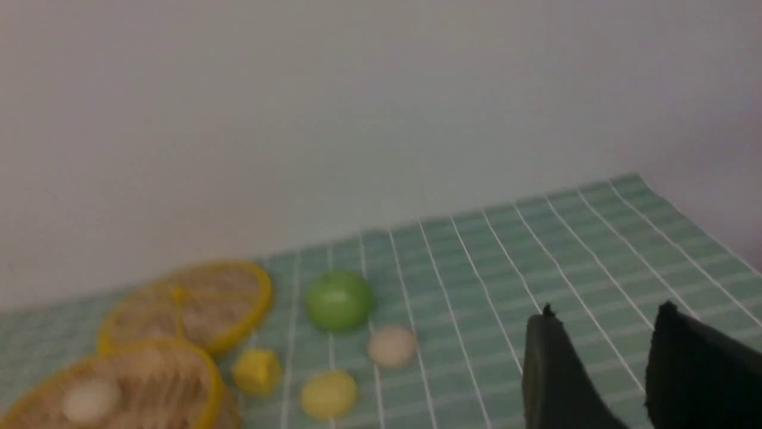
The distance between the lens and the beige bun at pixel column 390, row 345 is 58 cm.
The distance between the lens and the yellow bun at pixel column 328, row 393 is 54 cm.
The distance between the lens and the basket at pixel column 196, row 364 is 58 cm.
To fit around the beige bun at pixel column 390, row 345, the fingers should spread 6 cm.
